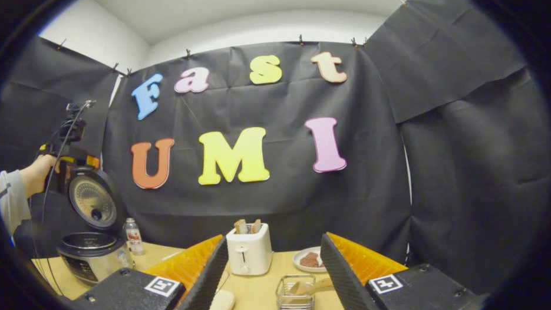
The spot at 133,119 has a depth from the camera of 99.6 cm.
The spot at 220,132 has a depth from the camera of 100.2 cm.
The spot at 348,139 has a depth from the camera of 92.4 cm.
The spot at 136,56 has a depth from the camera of 153.1 cm.
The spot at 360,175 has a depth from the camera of 87.5 cm.
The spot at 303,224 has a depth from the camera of 84.7 cm.
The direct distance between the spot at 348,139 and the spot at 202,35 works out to 189.3 cm.
